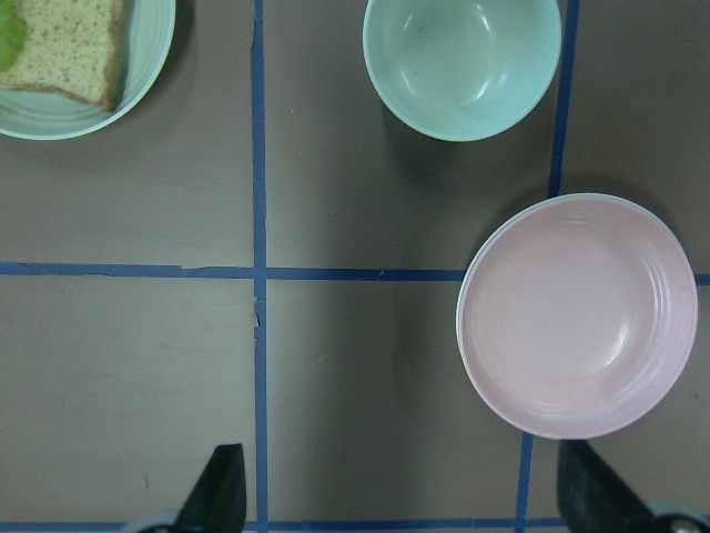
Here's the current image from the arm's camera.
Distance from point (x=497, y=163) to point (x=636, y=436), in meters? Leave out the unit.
0.287
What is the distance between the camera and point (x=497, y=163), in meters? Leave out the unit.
0.422
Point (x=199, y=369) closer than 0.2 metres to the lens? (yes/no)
No.
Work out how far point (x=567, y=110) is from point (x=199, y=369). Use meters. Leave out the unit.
0.376
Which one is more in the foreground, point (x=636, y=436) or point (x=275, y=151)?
point (x=275, y=151)
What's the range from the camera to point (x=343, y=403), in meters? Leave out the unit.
0.456
